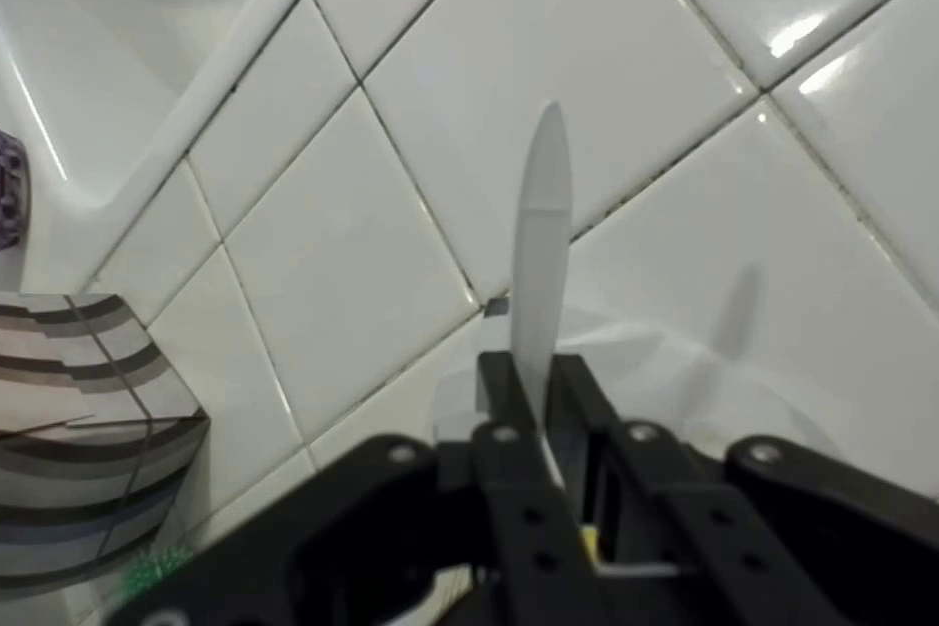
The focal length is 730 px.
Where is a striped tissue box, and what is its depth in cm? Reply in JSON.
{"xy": [25, 410], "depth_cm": 31.8}
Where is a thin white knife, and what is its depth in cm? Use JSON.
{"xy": [541, 247], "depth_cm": 16.3}
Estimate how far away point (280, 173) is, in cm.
34.1
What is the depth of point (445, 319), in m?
0.281
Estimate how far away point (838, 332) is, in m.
0.199
